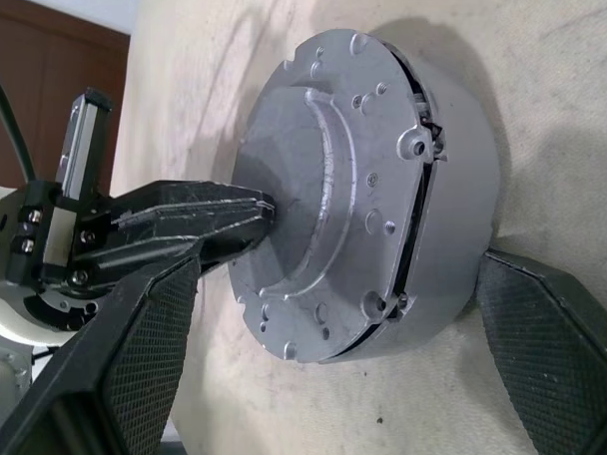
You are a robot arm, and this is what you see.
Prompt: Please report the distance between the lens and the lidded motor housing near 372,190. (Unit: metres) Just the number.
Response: 0.096

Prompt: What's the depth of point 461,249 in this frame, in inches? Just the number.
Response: 3.5

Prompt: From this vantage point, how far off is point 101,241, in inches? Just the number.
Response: 5.2

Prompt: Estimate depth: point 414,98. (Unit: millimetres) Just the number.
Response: 85

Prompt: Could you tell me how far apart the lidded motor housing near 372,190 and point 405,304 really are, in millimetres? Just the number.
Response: 28

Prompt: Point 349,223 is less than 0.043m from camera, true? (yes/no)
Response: No

